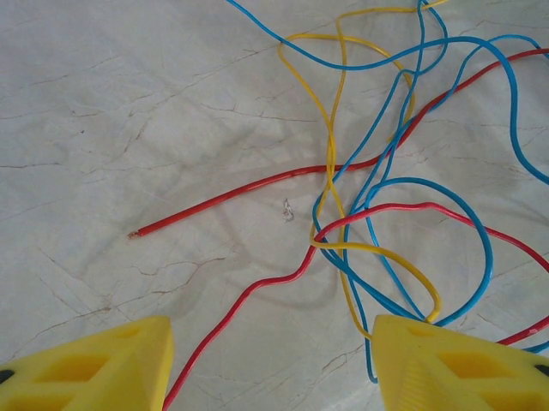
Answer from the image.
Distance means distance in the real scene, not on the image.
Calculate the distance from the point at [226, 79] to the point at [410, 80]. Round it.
approximately 0.11 m
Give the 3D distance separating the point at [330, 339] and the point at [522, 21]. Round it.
approximately 0.26 m
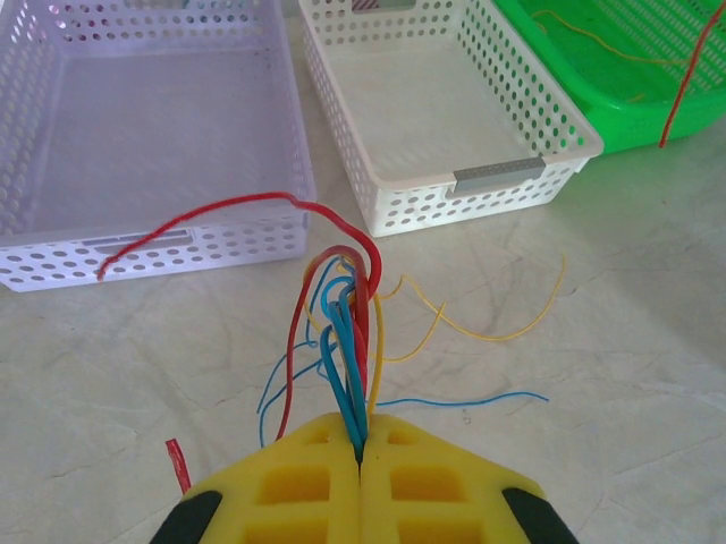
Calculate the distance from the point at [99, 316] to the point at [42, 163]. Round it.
approximately 0.18 m
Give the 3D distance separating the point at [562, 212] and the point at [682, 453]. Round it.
approximately 0.23 m
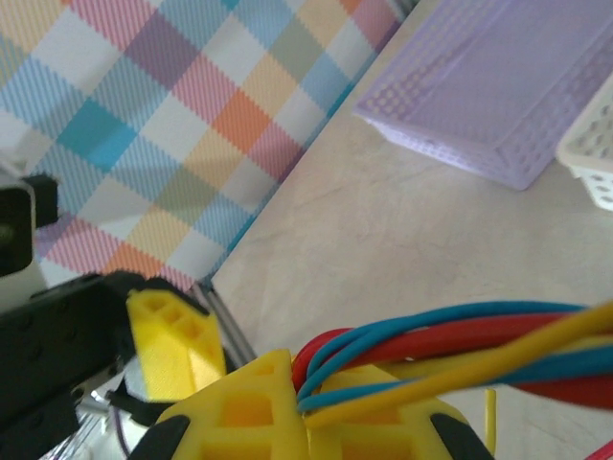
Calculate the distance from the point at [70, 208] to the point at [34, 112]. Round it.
approximately 0.15 m
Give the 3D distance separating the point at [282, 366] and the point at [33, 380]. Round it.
approximately 0.14 m
